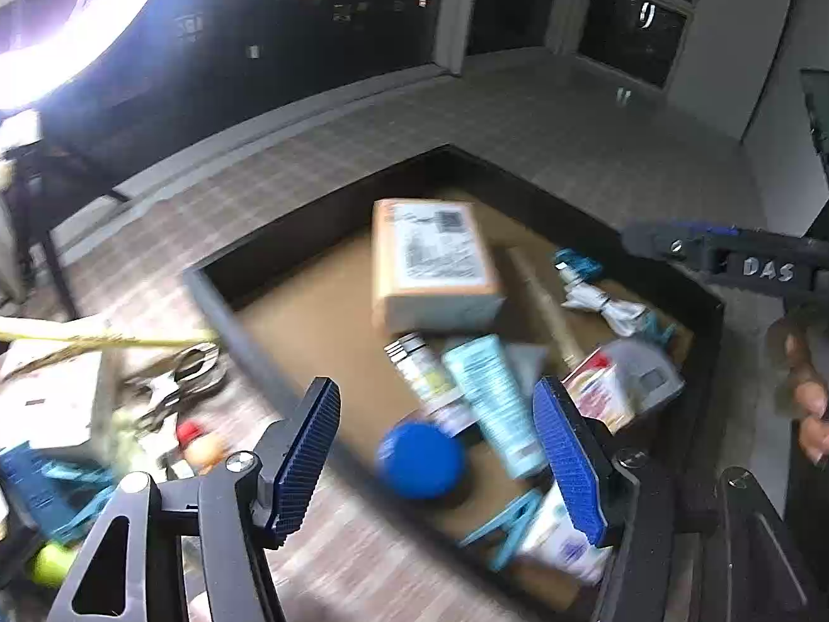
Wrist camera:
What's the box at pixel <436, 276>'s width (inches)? about 3.4 inches
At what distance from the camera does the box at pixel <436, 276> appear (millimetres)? about 267 millimetres
